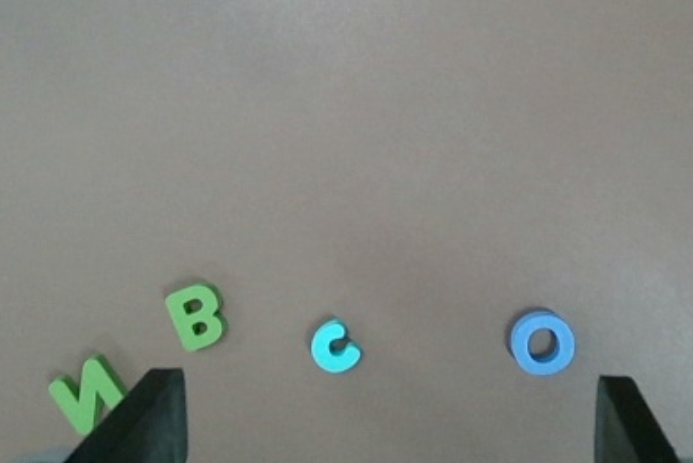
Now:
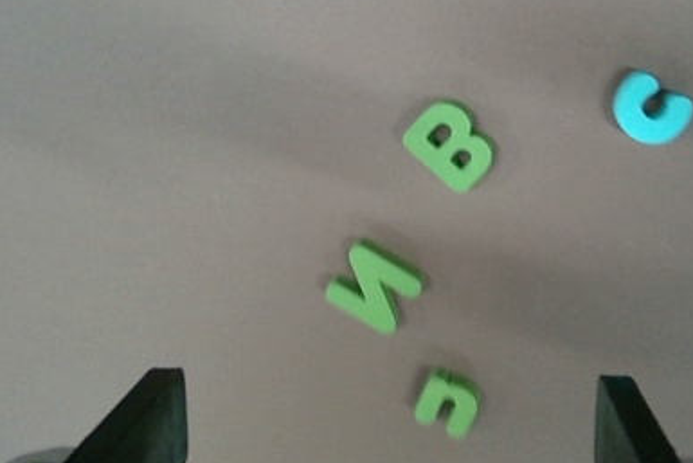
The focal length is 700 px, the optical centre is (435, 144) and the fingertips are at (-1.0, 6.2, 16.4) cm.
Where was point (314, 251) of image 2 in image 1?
[59, 348]
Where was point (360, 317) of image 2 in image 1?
[67, 414]
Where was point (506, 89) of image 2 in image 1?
[251, 294]
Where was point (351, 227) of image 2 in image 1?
[97, 343]
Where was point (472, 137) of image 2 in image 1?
[214, 316]
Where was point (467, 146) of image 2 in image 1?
[207, 321]
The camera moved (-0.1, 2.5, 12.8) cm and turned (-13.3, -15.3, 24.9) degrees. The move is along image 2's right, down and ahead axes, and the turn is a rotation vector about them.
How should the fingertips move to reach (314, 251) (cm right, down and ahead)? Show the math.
Match in image 1: (59, 348)
Lens distortion: small, but the shift is too small to rely on once the turn is undone
Depth ≈ 28.4 cm
Right of the camera = (x − centre x) × depth / focal length = (314 − 435) × 28.4 / 700 = -4.9 cm
Down from the camera = (y − centre y) × depth / focal length = (251 − 144) × 28.4 / 700 = 4.3 cm
From the fingertips = (right, down, depth) − fingertips = (-4.9, 4.3, 28.4) − (-1.0, 6.2, 16.4) = (-3.9, -1.9, 12.0) cm
Would closing now pinch that exact spot? no
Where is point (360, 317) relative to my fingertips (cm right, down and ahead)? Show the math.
Match in image 1: (67, 414)
Lens distortion: small, but the shift is too small to rely on once the turn is undone
Depth ≈ 28.3 cm
Right of the camera = (x − centre x) × depth / focal length = (360 − 435) × 28.3 / 700 = -3.0 cm
Down from the camera = (y − centre y) × depth / focal length = (317 − 144) × 28.3 / 700 = 7.0 cm
From the fingertips = (right, down, depth) − fingertips = (-3.0, 7.0, 28.3) − (-1.0, 6.2, 16.4) = (-2.0, 0.8, 11.9) cm
Would closing now pinch that exact spot? no
